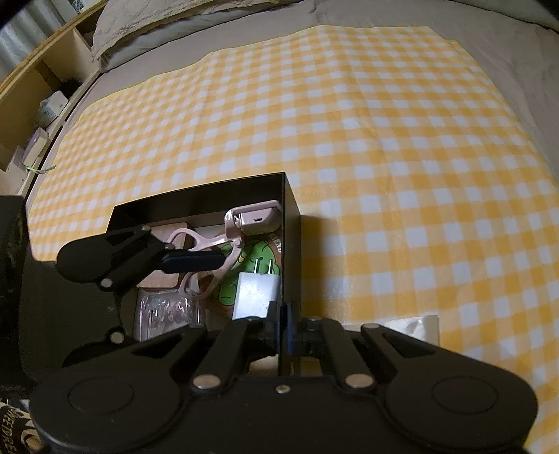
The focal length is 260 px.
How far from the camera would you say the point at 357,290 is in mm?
217

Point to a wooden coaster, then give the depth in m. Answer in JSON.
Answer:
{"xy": [160, 280], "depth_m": 0.251}

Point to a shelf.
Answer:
(31,115)

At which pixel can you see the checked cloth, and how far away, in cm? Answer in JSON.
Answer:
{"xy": [384, 140], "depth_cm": 27.2}

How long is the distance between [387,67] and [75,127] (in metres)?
0.79

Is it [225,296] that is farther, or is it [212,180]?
[212,180]

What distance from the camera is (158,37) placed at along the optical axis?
596 millimetres

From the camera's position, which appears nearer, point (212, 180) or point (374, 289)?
point (374, 289)

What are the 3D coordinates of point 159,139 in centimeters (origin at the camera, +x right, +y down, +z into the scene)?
(-21.8, -17.7, 38.8)

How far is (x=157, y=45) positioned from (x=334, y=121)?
79.9 cm

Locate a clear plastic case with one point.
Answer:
[164,311]

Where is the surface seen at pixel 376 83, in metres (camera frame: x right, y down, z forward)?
(0.134, -0.234, 0.317)

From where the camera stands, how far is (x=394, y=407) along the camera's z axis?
44 mm

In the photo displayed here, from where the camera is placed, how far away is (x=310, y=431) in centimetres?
4.1

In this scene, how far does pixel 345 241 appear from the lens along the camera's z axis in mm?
237

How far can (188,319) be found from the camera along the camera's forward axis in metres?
0.23

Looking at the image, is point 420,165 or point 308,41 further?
point 308,41

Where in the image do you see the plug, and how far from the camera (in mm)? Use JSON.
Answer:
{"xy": [257, 293], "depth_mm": 202}

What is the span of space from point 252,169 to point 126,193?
0.22 meters

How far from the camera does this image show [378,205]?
9.52 inches

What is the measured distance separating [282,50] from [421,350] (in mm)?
530

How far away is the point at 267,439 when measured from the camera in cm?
3.9
